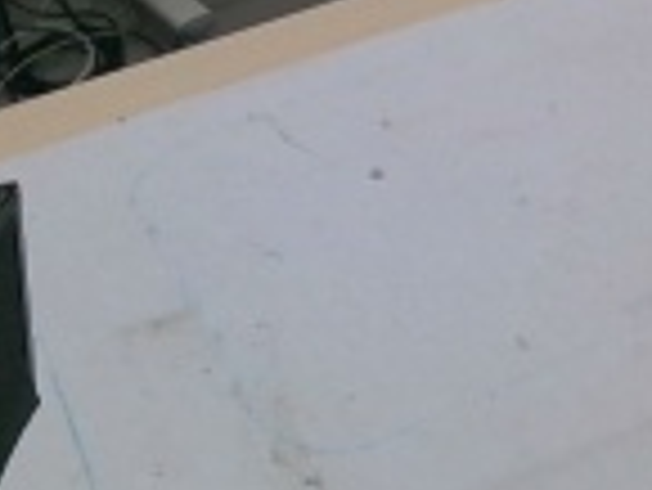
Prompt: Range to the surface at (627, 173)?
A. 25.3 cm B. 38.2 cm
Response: B

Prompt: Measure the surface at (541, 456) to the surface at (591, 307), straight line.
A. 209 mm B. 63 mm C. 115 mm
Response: B

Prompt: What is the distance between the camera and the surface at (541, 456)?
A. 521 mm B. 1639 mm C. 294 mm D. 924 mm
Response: C

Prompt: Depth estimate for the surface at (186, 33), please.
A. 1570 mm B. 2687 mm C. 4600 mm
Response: A

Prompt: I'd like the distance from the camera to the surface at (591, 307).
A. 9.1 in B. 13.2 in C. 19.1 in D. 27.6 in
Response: B

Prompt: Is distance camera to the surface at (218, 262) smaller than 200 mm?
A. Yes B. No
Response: B

